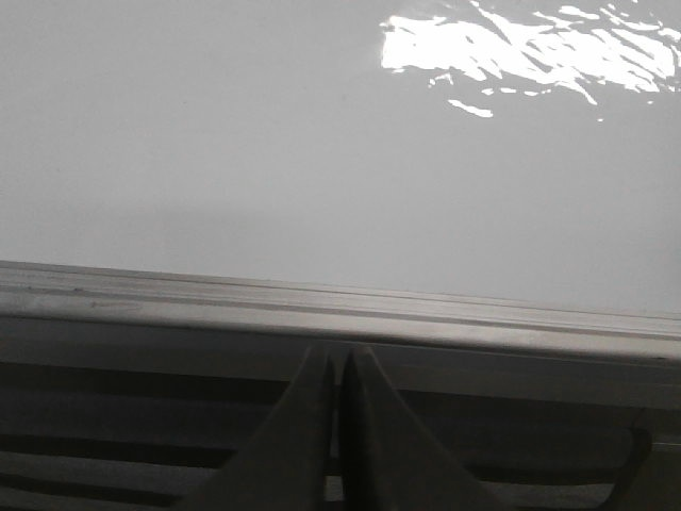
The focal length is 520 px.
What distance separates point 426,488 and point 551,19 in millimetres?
211

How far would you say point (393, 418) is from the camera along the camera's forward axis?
0.08m

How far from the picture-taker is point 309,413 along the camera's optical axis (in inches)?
3.30

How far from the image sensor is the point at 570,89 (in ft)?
0.71

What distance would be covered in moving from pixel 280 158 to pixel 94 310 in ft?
0.29

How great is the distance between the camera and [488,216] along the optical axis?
0.21 metres

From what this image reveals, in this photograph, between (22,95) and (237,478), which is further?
(22,95)

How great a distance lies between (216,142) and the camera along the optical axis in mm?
210

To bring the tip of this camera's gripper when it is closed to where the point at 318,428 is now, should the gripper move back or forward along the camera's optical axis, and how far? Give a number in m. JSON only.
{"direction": "back", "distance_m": 0.036}

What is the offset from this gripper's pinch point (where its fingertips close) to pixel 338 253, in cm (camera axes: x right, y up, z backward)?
(0.0, 2.5, -9.1)

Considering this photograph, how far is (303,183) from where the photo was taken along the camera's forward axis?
210 millimetres

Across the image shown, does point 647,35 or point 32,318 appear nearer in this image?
point 32,318

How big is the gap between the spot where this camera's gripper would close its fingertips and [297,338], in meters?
0.08

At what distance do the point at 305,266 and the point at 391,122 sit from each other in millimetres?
68

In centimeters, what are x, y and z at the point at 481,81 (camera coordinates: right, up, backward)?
(5.8, 6.3, -21.7)

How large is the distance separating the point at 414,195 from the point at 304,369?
12.5 centimetres

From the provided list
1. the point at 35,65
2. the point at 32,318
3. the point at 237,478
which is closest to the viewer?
the point at 237,478

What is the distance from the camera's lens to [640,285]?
0.692 feet

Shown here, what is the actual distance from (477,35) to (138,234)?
0.16 meters

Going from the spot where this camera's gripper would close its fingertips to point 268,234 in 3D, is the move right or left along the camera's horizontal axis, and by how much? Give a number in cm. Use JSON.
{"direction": "left", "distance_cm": 2.8}

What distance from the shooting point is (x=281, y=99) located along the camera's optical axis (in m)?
0.21

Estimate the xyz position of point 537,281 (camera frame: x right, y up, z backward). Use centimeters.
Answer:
(7.8, -1.9, -20.9)

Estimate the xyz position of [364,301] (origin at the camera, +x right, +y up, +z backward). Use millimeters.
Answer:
(9, -26, -206)

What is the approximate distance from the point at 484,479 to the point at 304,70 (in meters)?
0.20

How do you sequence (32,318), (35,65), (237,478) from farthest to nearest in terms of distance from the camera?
(35,65) > (32,318) > (237,478)

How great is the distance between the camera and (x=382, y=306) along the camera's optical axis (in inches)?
8.09

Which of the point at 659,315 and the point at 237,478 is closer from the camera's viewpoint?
the point at 237,478
